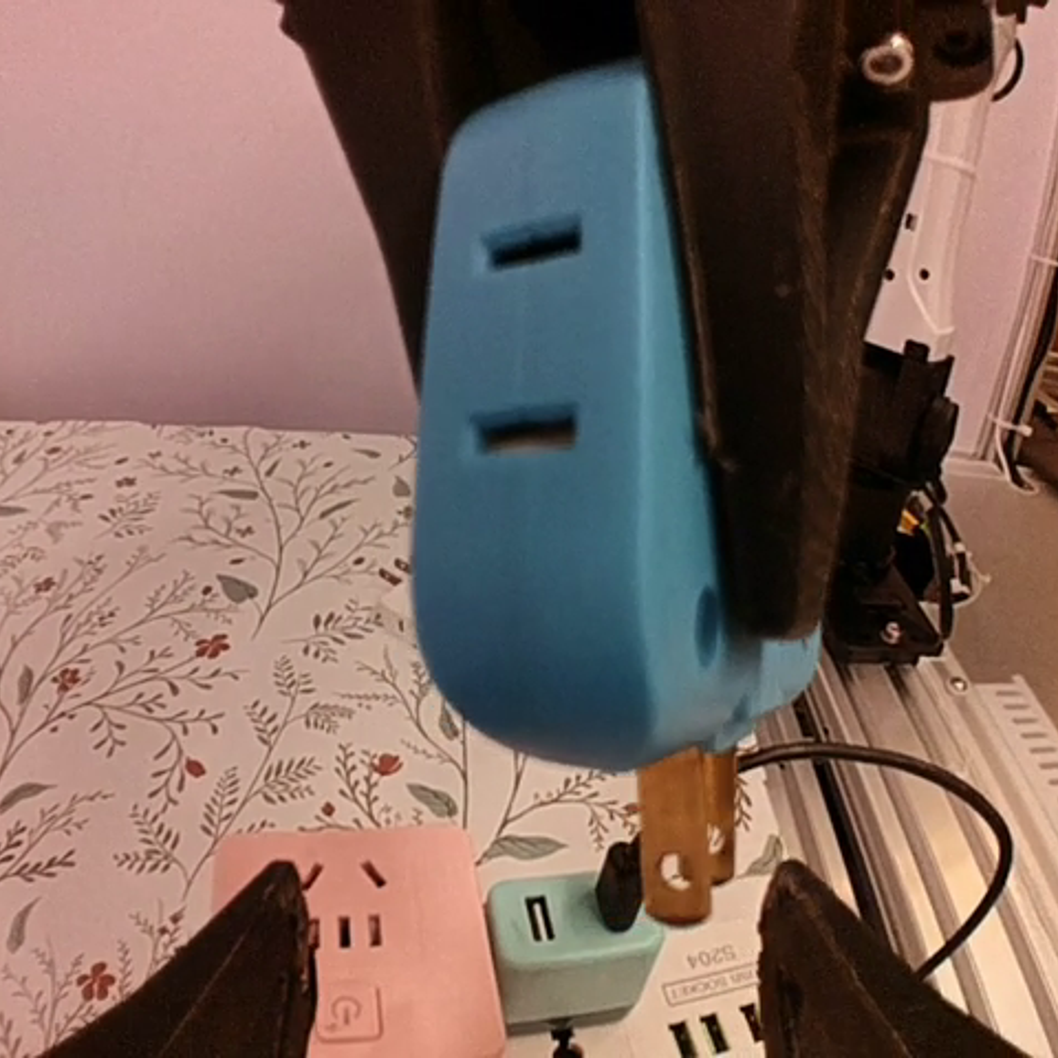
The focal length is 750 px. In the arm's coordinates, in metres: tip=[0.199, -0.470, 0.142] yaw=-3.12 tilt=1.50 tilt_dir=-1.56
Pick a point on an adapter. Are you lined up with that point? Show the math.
Adapter: at (567, 970)
Spot straight below the gripper: (535, 906)
Gap right in the image ≈ 0.014 m
Gap up in the image ≈ 0.026 m (measured in the arm's xy plane; from this camera angle, the point appears below the landing spot)
Image right, in the arm's axes = (cos(yaw), sin(yaw)) = (cos(-3.12), sin(-3.12)) = (-1.000, -0.022)
Image up, in the arm's axes = (-sin(yaw), cos(yaw)) = (0.022, -1.000)
Move = gap right × image right + gap up × image up = 0.014 × (-1.000, -0.022) + 0.026 × (0.022, -1.000) = (-0.013, -0.026) m
Target = tip + move = (0.199, -0.470) + (-0.013, -0.026) = (0.186, -0.496) m
Distance to move = √((-0.013)² + (-0.026)²) = 0.029 m
Lined up (within 0.02 m)? 0.029 ≥ 0.02, so no
